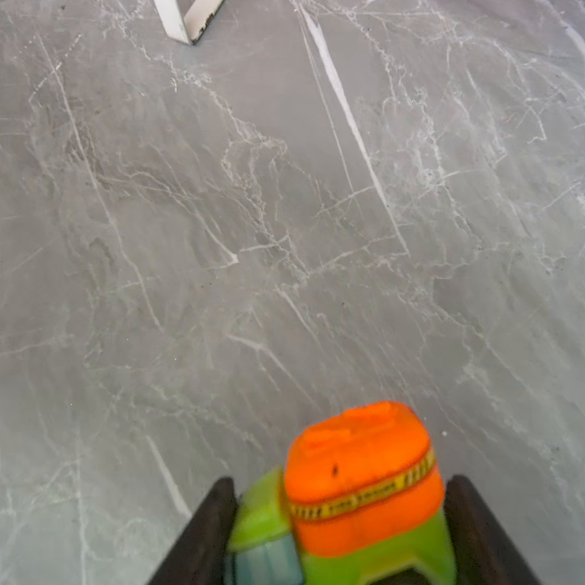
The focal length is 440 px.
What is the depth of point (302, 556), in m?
0.079
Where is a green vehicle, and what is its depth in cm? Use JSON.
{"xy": [339, 544], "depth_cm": 7.8}
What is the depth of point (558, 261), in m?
0.183
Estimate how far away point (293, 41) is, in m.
0.219
